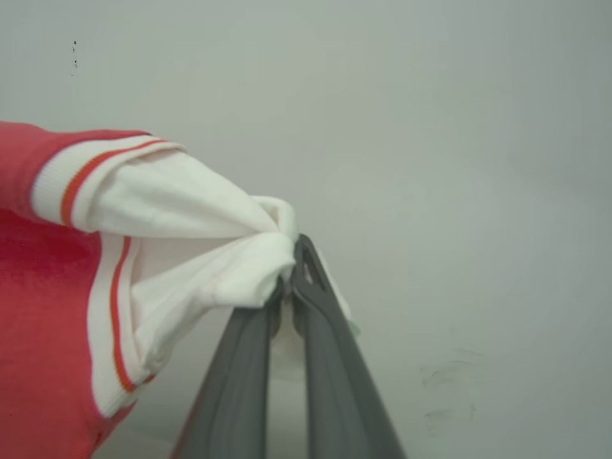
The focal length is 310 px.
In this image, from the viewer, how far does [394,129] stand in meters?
0.431

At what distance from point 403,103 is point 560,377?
1.759 ft

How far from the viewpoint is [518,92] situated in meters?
0.406

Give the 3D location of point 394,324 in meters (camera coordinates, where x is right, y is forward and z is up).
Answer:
(0.145, 0.525, -0.156)

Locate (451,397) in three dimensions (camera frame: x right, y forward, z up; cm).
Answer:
(25.8, 56.7, -30.0)

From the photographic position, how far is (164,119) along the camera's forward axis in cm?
43.8

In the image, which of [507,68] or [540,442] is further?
[540,442]

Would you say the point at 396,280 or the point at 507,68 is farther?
the point at 396,280

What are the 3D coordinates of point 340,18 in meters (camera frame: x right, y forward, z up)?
(0.043, 0.392, 0.269)

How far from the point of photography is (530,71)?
0.393 m

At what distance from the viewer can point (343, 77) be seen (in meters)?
0.414

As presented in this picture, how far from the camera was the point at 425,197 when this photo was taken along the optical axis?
0.458m

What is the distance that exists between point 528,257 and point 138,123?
61.4cm

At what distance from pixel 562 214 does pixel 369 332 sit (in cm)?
33.2

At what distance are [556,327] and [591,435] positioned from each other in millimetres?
275

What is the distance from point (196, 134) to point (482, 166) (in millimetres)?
406

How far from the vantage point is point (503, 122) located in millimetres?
422

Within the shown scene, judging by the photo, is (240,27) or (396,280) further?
(396,280)

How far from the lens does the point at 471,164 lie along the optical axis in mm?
441

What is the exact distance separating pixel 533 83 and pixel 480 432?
59.7cm

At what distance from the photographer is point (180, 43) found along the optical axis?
40.6 cm
